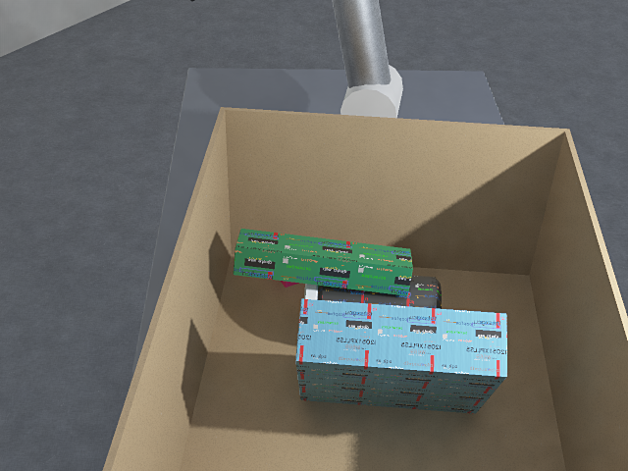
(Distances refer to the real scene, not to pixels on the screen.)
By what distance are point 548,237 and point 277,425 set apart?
1.278 feet

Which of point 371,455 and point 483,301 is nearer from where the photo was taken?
point 371,455

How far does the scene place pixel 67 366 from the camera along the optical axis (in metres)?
1.99

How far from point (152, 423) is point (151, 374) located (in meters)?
0.05

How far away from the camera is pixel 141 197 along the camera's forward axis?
2522 millimetres

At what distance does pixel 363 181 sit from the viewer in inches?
39.97

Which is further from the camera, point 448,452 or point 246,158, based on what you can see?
point 246,158

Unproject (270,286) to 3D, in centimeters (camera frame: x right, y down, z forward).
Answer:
(-5.5, 6.4, 105.7)

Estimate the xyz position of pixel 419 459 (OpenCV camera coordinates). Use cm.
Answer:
(10.8, 22.9, 85.8)

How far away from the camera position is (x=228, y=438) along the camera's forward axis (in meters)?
0.87

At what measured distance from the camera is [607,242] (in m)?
2.41

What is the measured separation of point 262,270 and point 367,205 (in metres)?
0.19

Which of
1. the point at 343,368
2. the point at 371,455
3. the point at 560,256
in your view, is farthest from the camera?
the point at 560,256

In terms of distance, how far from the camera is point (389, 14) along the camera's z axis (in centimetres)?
360.5

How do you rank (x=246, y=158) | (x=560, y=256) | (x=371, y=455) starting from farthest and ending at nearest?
1. (x=246, y=158)
2. (x=560, y=256)
3. (x=371, y=455)

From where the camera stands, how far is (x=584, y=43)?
343.2cm

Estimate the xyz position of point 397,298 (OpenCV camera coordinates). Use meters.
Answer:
(0.093, 0.070, 0.928)

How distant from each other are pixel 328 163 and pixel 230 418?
32.0cm

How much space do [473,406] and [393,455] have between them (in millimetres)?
97

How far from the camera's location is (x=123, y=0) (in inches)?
142.21

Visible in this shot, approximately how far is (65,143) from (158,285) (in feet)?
6.00

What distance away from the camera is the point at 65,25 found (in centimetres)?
340.2
